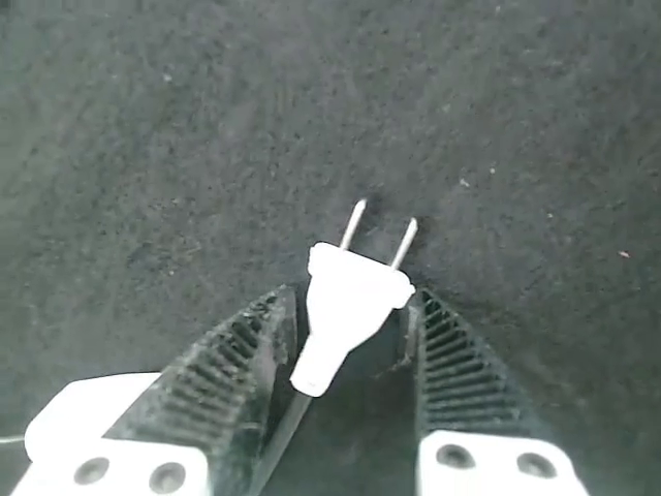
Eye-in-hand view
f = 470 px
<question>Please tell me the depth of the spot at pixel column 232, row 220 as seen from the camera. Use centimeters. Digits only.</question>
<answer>11.1</answer>
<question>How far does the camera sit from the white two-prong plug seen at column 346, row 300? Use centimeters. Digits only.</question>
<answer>11.3</answer>
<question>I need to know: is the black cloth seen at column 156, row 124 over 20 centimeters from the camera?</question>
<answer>No</answer>
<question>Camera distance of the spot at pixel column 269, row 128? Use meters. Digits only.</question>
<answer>0.103</answer>
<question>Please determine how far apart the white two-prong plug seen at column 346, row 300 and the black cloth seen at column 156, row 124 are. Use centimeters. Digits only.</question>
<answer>5.9</answer>
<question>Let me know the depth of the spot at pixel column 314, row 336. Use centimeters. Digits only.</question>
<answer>11.4</answer>
